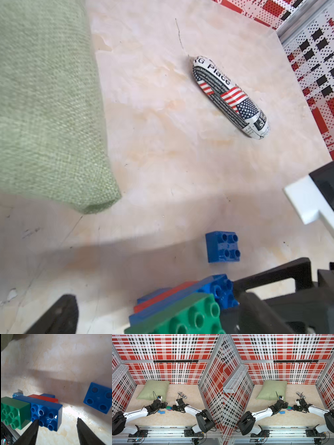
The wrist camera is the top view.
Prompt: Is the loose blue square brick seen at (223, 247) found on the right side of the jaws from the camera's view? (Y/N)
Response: Y.

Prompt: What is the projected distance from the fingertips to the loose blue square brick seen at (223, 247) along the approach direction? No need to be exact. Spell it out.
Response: Thirteen centimetres.

